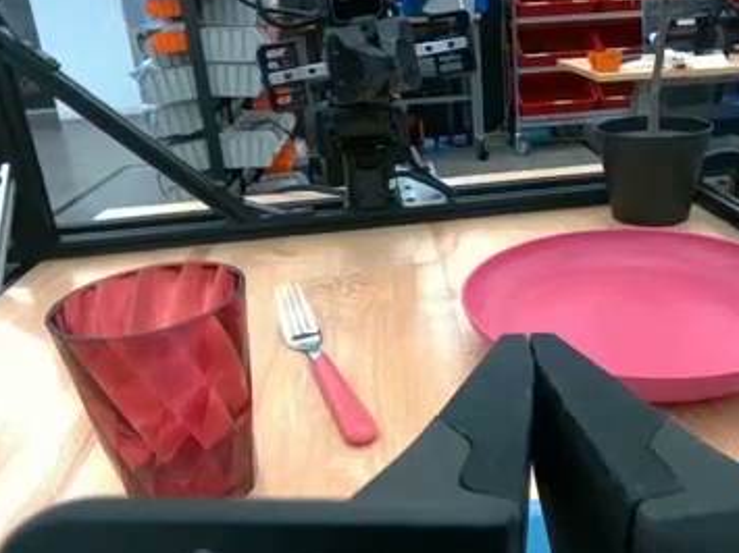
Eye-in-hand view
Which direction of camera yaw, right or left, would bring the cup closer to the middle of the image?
left
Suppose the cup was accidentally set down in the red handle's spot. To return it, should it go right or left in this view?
left
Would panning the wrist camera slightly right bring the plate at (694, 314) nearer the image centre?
yes
